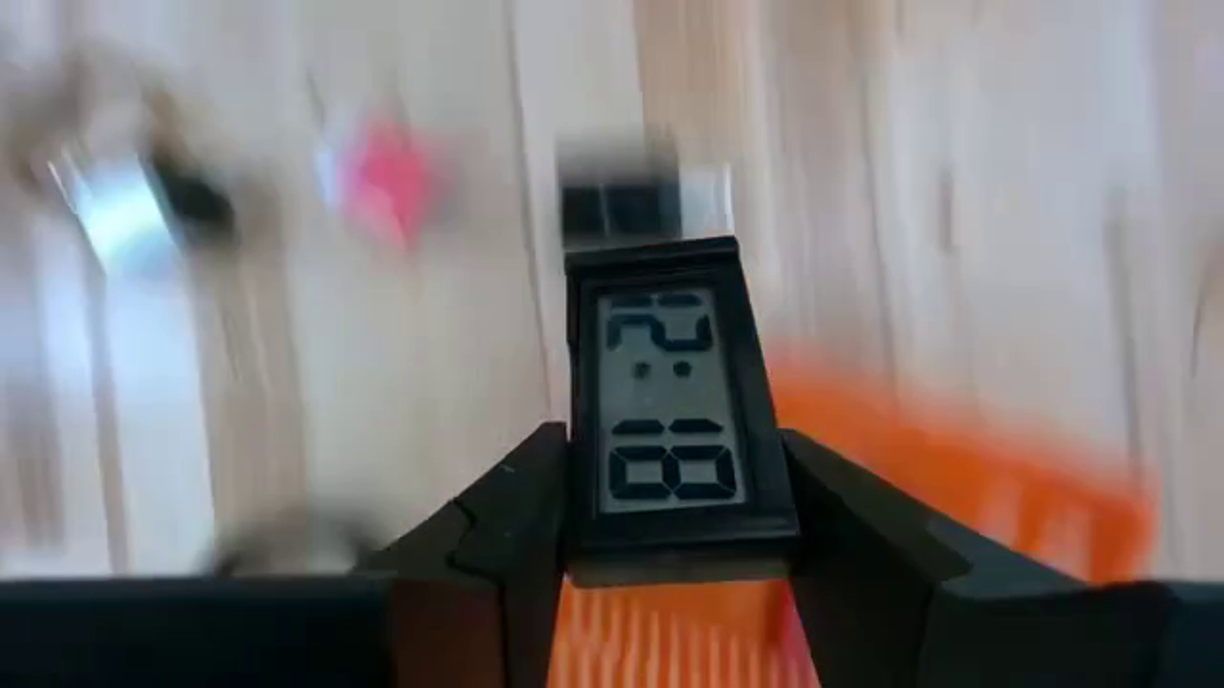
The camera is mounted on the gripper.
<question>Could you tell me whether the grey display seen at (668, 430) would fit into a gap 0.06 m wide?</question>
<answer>yes</answer>
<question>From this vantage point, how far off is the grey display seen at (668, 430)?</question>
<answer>97 mm</answer>
